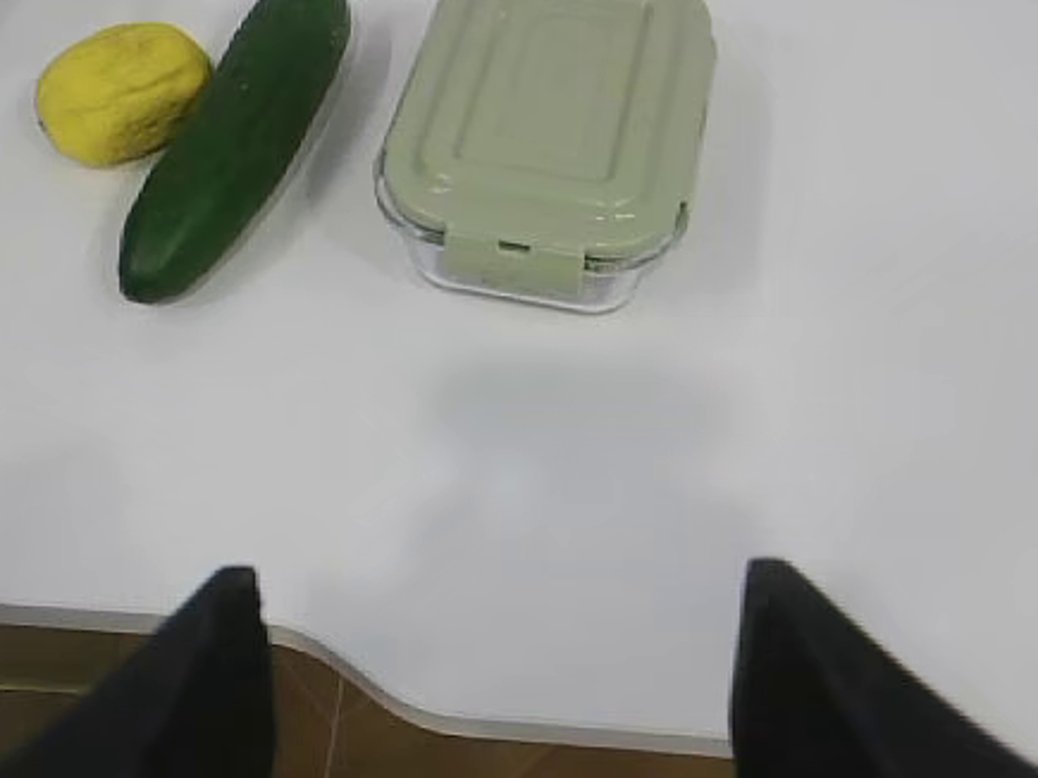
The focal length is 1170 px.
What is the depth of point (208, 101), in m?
0.424
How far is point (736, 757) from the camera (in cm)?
12.1
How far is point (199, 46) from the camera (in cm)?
44.8
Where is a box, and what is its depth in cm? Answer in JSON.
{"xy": [550, 120], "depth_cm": 39.5}
